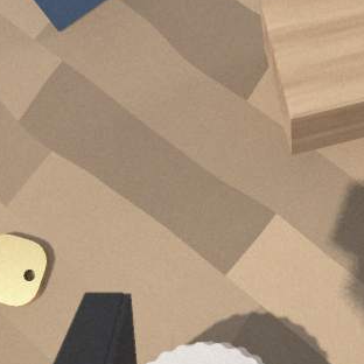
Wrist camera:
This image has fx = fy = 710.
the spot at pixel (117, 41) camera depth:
258 mm
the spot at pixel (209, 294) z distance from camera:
234 mm
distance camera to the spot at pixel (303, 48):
202 mm
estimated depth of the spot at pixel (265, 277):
232 mm
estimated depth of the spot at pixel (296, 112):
198 mm
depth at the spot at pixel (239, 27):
252 mm
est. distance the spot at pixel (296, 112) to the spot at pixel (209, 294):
71 mm
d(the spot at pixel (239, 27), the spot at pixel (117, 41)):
44 mm
